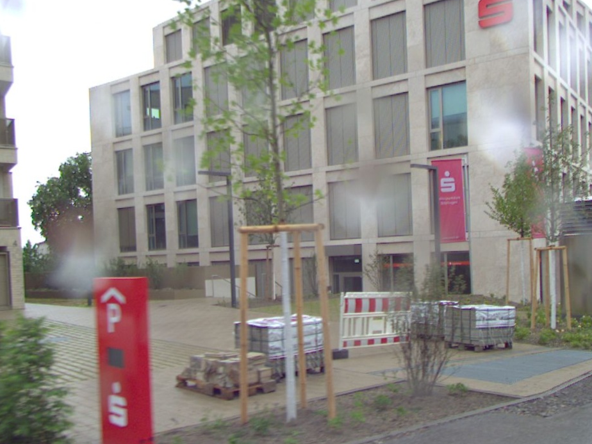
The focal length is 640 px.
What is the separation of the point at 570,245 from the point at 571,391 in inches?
302

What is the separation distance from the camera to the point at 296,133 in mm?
6816

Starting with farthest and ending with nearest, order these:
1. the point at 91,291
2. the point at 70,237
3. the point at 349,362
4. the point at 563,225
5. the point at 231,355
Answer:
the point at 70,237 → the point at 91,291 → the point at 563,225 → the point at 349,362 → the point at 231,355

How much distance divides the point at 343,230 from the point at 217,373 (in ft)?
84.3

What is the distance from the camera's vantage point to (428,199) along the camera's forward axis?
101 feet

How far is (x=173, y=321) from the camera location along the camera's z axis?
56.5 feet

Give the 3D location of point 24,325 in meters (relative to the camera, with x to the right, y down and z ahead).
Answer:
(-2.35, 0.86, 5.27)

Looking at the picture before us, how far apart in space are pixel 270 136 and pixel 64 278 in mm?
27781

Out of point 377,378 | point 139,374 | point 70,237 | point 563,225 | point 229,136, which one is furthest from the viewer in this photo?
point 70,237

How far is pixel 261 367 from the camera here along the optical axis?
8071mm

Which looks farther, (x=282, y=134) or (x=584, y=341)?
(x=584, y=341)

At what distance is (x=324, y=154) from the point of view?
3380 cm

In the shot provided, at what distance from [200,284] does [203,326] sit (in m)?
10.9

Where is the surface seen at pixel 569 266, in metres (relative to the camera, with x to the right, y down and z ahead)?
(6.98, 1.12, 16.91)

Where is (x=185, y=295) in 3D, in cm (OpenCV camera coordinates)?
(-461, 292, 2591)

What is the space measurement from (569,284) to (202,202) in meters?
25.1

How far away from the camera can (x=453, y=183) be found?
24.2m

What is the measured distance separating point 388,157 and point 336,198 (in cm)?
354

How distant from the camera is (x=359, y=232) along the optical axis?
3290 centimetres

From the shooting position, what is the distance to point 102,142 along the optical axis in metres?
43.3

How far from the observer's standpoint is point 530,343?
13.4m

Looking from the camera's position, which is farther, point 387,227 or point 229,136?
point 387,227

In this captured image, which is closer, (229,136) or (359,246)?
(229,136)
